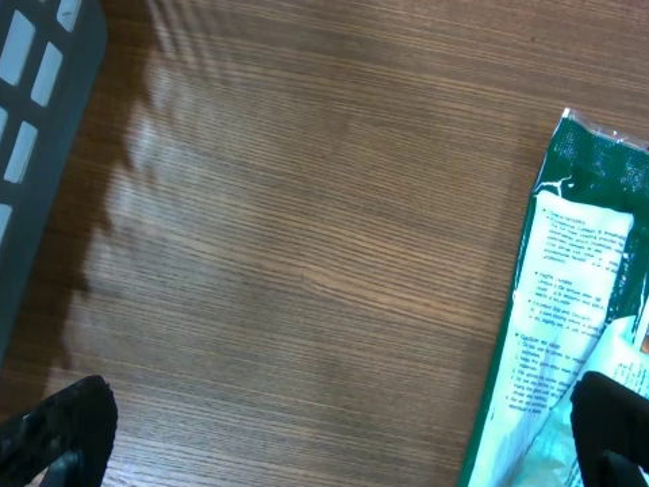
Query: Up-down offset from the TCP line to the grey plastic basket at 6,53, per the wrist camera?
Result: 6.5 centimetres up
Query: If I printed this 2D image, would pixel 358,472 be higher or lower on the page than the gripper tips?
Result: lower
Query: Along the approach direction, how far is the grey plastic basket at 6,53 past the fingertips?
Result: 10.9 centimetres
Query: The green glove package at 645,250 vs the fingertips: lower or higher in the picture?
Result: higher
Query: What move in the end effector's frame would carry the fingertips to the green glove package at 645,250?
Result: 16.0 centimetres right, then 3.3 centimetres down, then 13.6 centimetres forward
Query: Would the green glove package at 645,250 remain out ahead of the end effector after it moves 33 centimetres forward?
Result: no
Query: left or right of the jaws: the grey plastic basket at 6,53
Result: left
